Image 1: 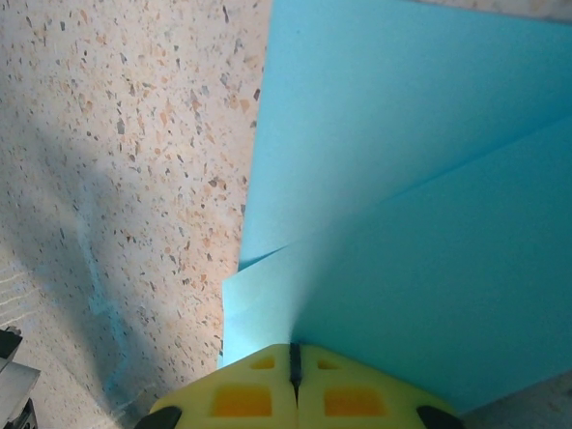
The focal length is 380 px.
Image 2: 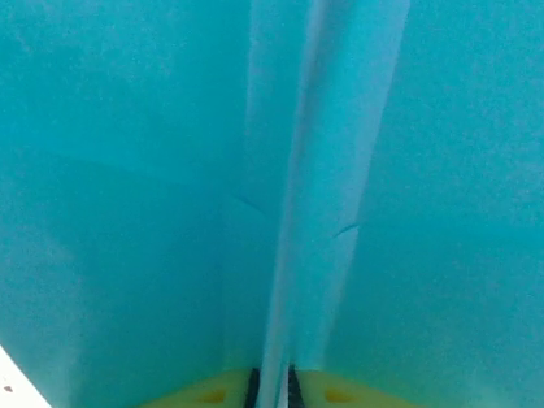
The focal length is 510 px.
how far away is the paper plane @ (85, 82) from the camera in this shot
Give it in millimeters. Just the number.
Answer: 74
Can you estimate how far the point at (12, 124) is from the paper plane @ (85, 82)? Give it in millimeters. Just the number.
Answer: 13
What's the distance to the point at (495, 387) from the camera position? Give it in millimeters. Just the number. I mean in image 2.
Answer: 86
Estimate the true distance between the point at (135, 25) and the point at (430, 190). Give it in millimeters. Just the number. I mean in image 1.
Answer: 85
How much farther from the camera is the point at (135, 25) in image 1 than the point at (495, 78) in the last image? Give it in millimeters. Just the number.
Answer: 23
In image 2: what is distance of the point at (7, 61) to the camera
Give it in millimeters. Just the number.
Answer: 72
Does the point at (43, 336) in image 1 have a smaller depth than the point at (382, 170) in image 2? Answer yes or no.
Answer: no
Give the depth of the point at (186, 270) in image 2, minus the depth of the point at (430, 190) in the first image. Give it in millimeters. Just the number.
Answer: 22
